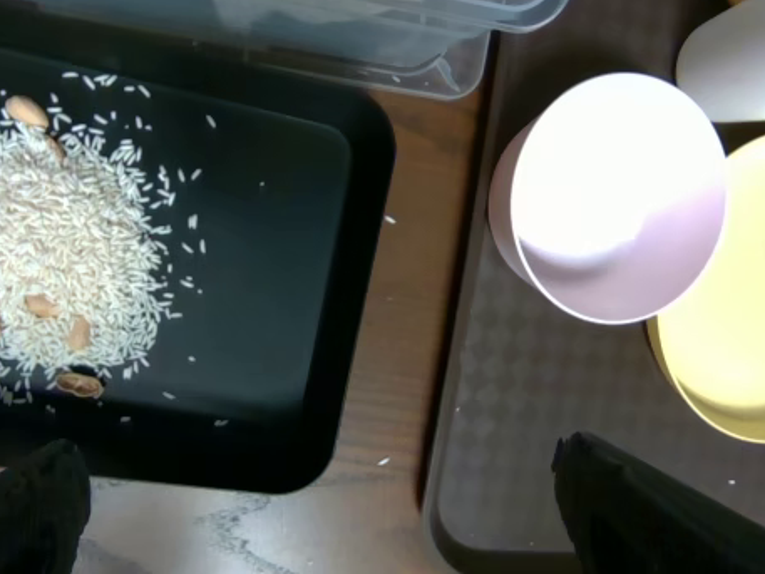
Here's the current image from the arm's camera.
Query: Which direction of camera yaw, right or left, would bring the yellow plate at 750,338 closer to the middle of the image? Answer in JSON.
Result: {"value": "right"}
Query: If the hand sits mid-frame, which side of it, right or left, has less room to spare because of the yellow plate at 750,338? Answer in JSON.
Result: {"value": "right"}
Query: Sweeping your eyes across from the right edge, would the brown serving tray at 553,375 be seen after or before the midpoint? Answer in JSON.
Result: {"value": "before"}
